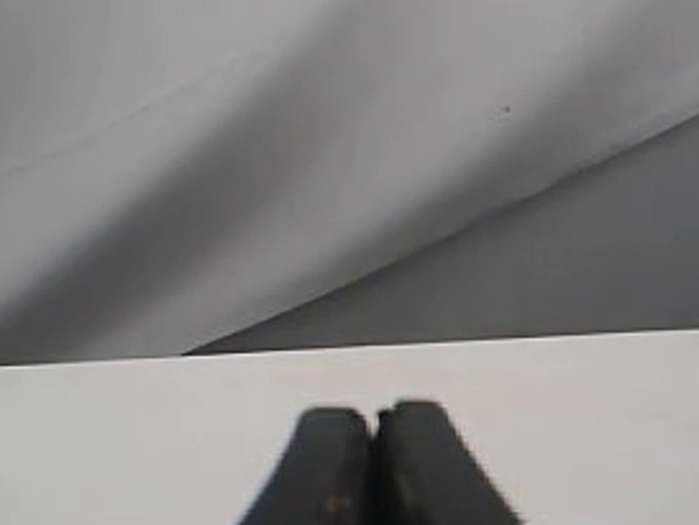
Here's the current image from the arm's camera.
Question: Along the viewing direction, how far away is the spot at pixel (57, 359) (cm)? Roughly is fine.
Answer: Approximately 84 centimeters.

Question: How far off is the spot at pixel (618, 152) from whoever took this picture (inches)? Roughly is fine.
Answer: Approximately 34 inches.

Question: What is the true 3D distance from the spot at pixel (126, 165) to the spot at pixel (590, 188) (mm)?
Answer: Approximately 313 millimeters.

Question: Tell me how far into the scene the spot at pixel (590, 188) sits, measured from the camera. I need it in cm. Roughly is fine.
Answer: Approximately 86 centimeters.

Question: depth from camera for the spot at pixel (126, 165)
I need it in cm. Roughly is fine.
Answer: Approximately 80 centimeters.

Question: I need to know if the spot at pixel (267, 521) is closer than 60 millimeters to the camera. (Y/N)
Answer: N.

